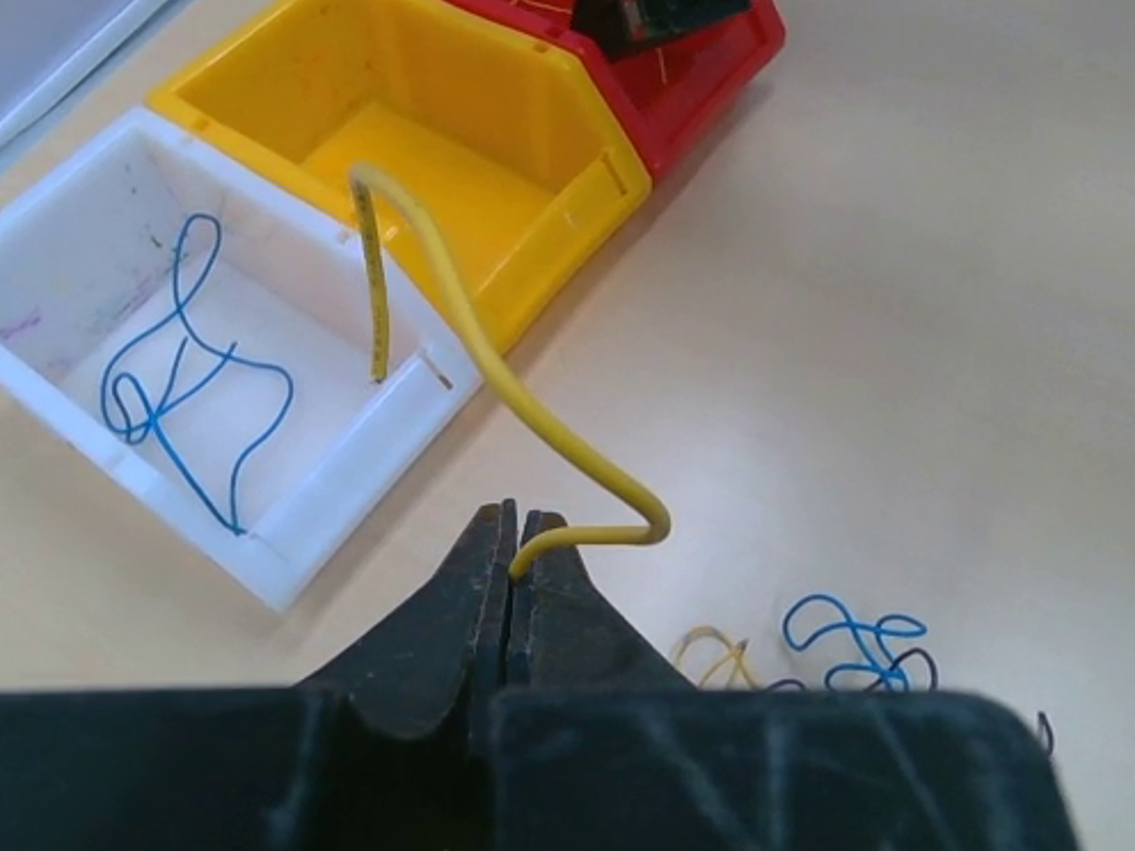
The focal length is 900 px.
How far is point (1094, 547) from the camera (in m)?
0.34
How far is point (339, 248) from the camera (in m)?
0.32
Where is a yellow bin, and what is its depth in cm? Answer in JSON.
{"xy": [364, 69], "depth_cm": 44.3}
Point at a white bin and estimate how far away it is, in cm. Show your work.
Location: (40, 298)
Edge pixels: (34, 188), (390, 485)
Size in the image = sqrt((390 - 34)^2 + (485 - 188)^2) = 464 px
True size ≈ 17.8 cm
Depth = focal length * true size / size in the image = 900 * 17.8 / 464 = 34.5 cm
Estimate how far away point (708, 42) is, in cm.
41.3
